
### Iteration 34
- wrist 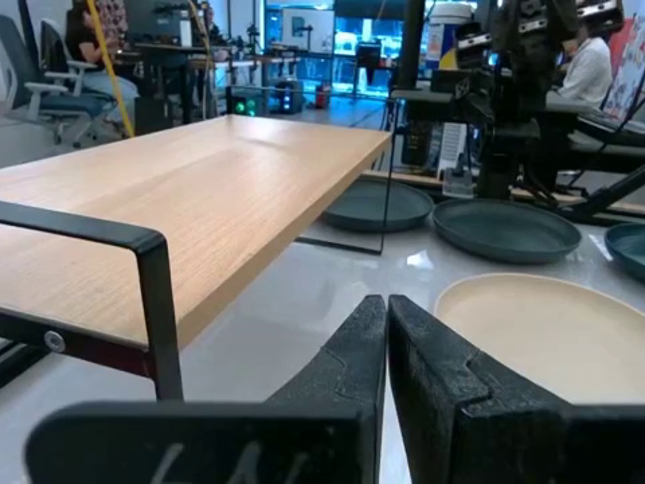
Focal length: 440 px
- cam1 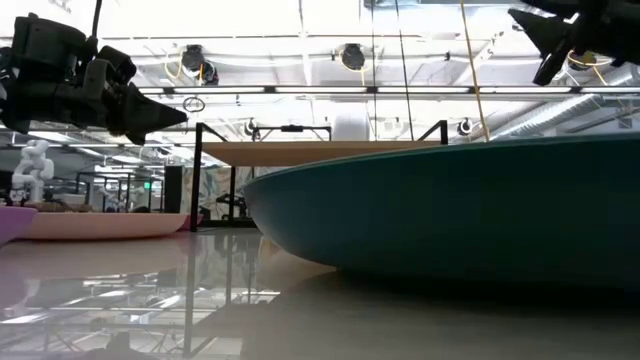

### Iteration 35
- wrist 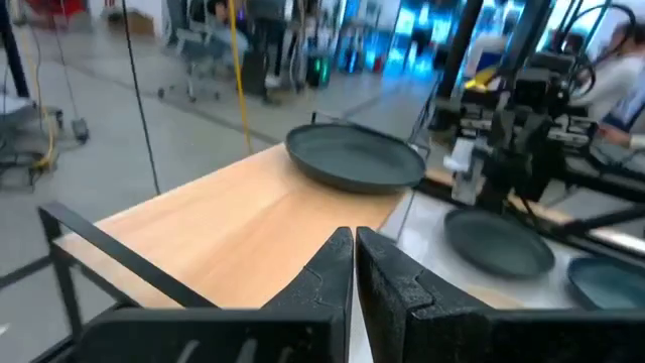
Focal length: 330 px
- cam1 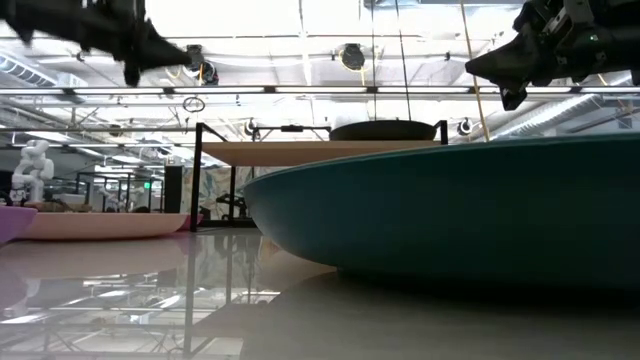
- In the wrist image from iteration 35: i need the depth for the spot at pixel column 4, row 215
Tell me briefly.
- Estimated at 1662 mm.
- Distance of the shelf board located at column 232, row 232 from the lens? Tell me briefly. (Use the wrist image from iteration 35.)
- 284 mm, roughly.
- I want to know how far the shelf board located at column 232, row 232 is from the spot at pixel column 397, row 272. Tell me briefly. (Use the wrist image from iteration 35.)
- Roughly 236 mm in a straight line.
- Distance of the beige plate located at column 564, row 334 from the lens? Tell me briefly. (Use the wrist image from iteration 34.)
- Close to 376 mm.
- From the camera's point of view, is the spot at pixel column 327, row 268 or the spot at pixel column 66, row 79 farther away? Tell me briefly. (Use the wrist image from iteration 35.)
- My answer is the spot at pixel column 66, row 79.
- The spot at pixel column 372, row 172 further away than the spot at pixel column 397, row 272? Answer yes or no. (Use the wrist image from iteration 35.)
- Yes
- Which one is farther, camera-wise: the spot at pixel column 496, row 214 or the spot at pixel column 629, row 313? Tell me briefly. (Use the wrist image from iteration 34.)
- It would be the spot at pixel column 496, row 214.
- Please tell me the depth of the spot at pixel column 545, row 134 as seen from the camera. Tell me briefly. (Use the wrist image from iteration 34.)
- Maybe 987 mm.
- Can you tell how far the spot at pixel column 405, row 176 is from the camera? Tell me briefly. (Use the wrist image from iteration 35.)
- Approximately 431 mm.
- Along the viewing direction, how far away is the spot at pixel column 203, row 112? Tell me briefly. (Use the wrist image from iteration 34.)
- 4561 mm, roughly.
